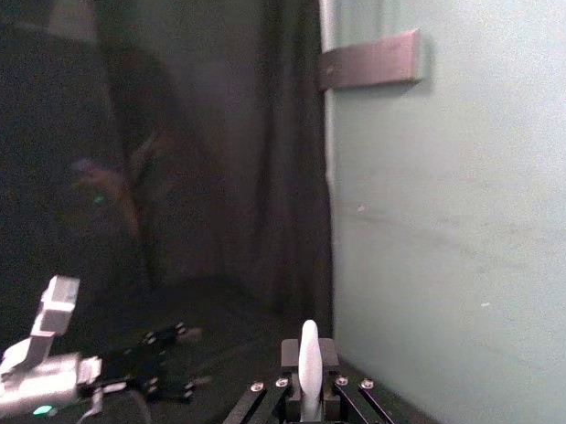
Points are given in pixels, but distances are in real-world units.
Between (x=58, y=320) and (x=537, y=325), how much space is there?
2.467 ft

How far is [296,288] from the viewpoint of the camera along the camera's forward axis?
1038mm

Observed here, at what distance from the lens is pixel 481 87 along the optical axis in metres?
0.647

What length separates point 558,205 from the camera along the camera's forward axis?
0.589 metres

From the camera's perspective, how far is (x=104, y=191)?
0.801 meters

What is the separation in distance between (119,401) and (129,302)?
0.344 metres

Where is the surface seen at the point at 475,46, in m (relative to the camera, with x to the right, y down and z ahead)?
(0.344, -0.297, 0.642)

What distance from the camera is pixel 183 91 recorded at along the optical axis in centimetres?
82.2

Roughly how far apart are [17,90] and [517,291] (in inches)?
40.06

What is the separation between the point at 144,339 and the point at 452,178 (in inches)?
24.63

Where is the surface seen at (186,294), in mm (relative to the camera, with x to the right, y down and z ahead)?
(-237, 205, 889)

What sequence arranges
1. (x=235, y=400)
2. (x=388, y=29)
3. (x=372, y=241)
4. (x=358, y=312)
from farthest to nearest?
(x=358, y=312), (x=372, y=241), (x=388, y=29), (x=235, y=400)

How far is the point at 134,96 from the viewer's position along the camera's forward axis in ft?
2.552

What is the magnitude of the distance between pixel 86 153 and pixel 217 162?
0.950 ft

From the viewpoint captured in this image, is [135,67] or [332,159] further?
[332,159]

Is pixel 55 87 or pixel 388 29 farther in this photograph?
pixel 388 29

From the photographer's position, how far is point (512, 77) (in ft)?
1.988

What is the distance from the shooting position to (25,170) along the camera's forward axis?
0.720m

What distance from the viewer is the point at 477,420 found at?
30.50 inches

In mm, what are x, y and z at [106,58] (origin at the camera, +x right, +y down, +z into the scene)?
(-362, -315, 736)

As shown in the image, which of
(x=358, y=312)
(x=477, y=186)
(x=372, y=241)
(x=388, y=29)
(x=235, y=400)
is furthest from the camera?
(x=358, y=312)

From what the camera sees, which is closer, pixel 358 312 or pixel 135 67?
pixel 135 67

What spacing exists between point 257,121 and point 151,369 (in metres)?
0.629
